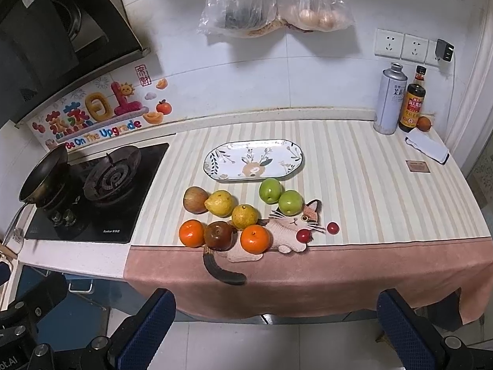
Input: Longest side of the oval plate at x=258, y=158 — how long?
1: 57.2 cm
2: 28.4 cm
Output: 2
